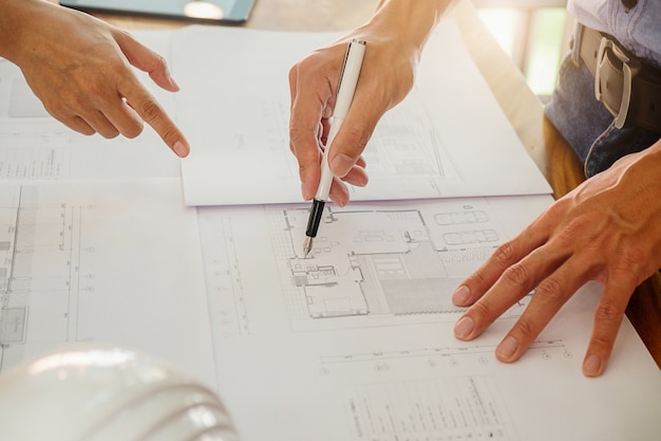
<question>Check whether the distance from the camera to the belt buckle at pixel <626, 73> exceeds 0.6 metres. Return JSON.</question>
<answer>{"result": true}</answer>
